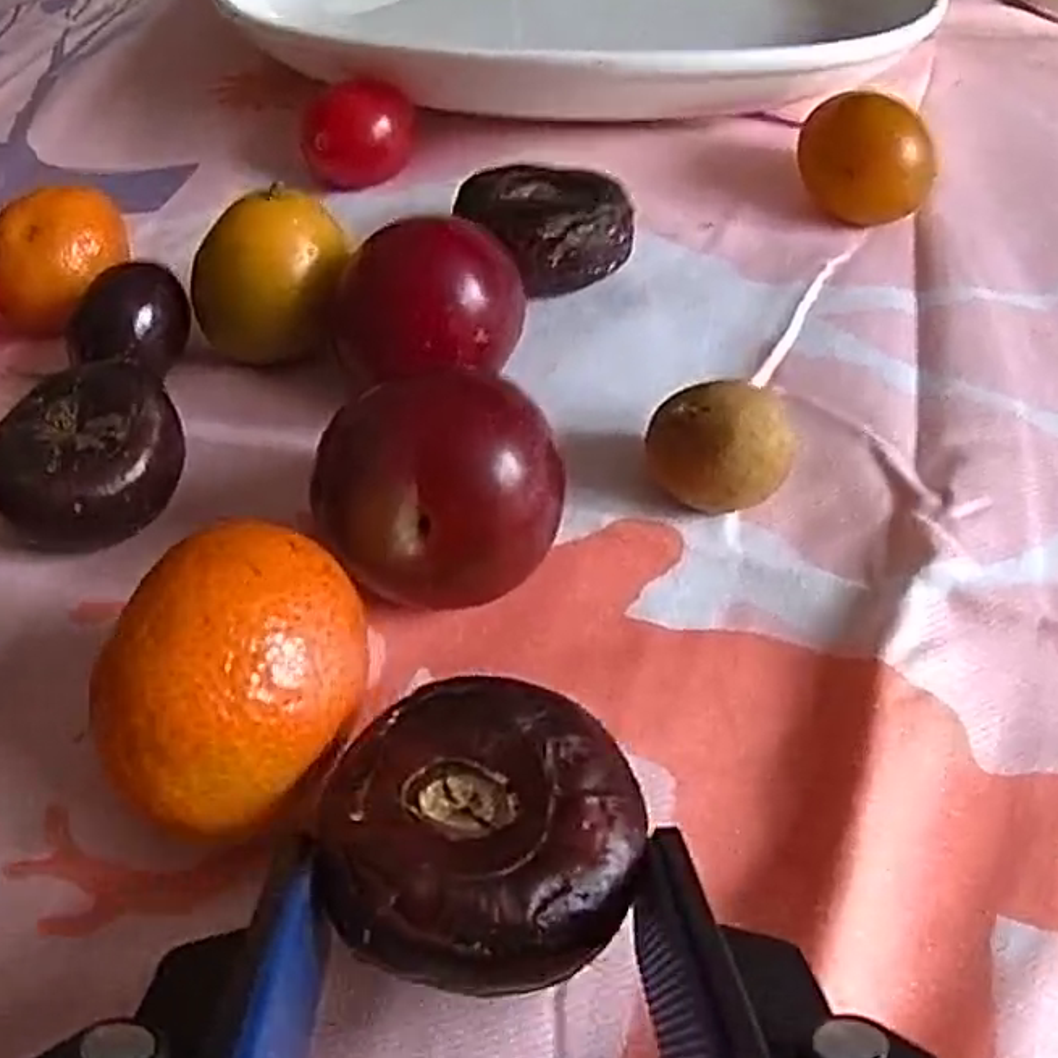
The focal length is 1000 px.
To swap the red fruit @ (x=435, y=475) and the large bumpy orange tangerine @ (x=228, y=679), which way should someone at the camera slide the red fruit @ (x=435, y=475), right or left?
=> Left
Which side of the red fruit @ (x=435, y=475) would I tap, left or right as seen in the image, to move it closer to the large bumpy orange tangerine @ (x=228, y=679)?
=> Right
